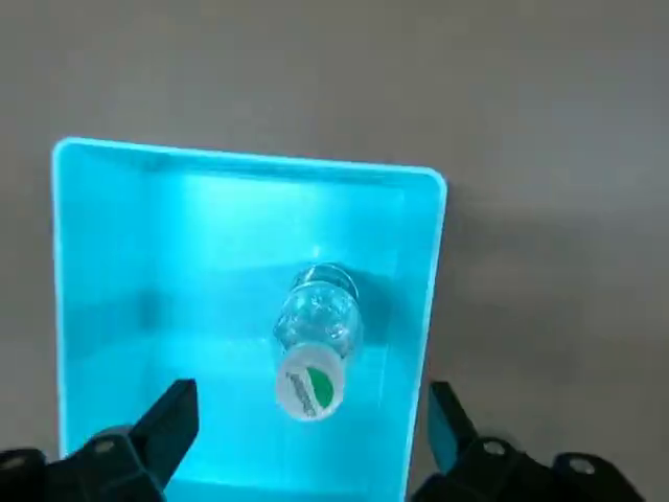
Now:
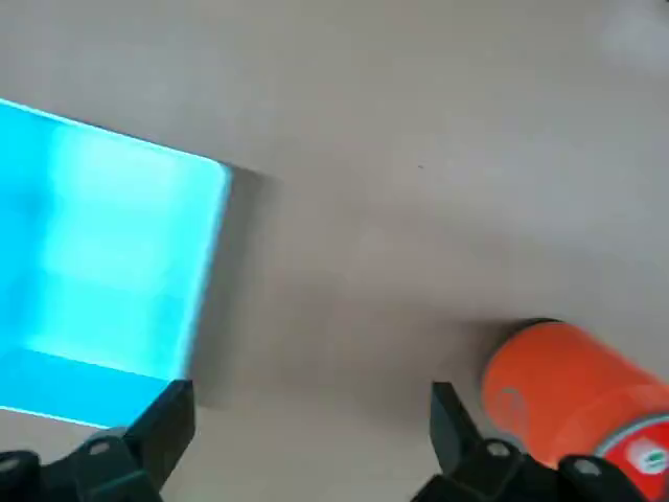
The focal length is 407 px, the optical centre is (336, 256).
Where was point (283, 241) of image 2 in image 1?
[476, 275]
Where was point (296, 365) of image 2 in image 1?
hidden
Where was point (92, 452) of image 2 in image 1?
on the gripper
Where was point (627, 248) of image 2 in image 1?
out of view
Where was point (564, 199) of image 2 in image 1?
out of view
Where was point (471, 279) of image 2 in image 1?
out of view
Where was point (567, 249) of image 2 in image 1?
out of view
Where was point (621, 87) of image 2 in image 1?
out of view
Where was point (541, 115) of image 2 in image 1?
out of view
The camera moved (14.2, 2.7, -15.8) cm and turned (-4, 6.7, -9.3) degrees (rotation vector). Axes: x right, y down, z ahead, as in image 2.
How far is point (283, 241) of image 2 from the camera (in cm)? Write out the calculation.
Same point in image 1: (476, 275)
Lens distortion: small
Without the rotation = (476, 275) rotated by (4, -6.7, 9.3) degrees = (422, 264)
Parallax in x = 422 - 283 = 139 px
Pixels from centre = 422 - 336 = 86 px
Depth = (focal length × move right - pixels from centre × move ahead) / parallax = (407 × 14.2 - 86 × (-15.8)) / 139 = (5779.4 - (-1358.8)) / 139 = 7138.2 / 139 = 51.4 cm
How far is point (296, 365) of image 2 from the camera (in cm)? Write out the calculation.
Same point in image 1: hidden, so can't triangulate
Depth ≈ 55.6 cm
